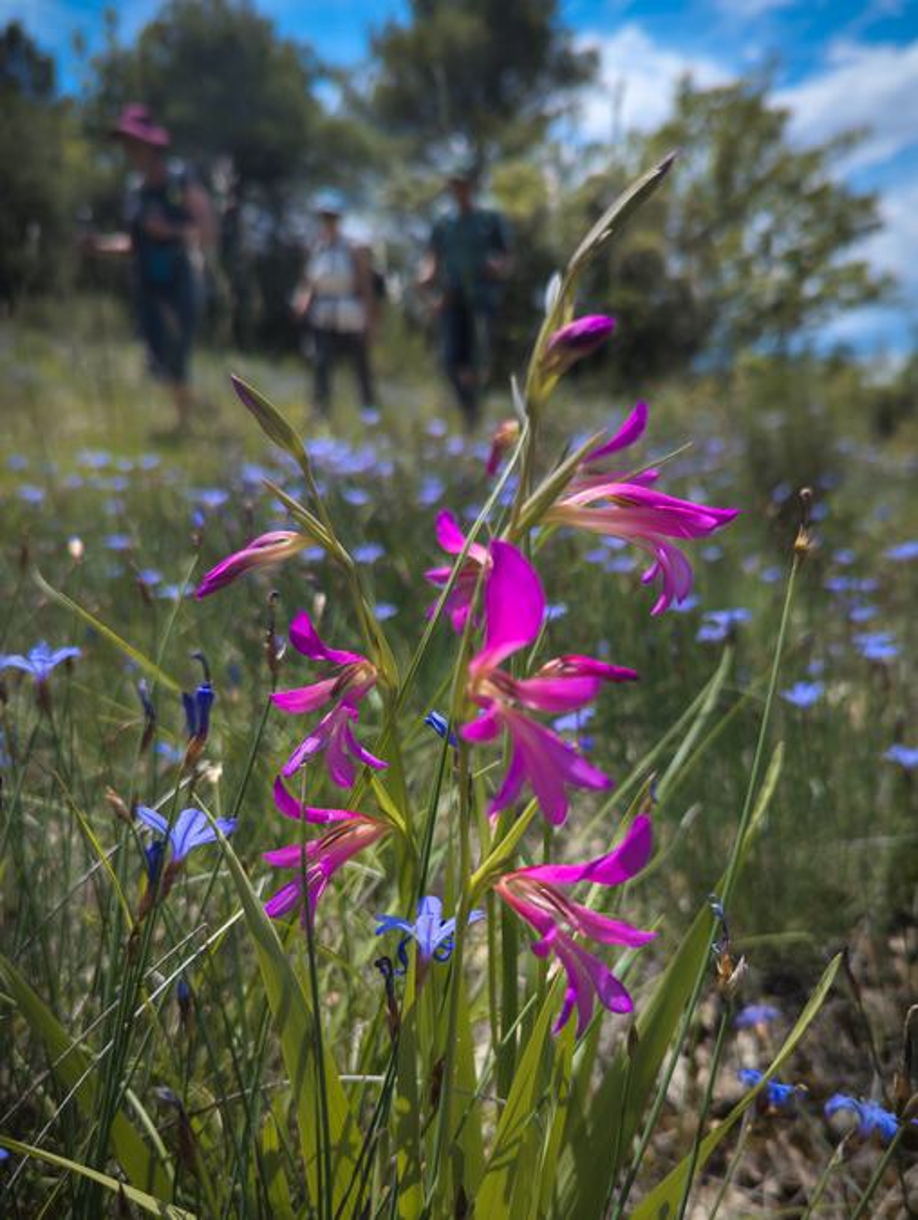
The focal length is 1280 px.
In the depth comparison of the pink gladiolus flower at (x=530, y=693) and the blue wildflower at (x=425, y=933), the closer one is the pink gladiolus flower.
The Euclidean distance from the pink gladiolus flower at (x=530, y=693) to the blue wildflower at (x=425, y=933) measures 6.7 cm.
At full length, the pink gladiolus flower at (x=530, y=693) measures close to 5.0 cm.
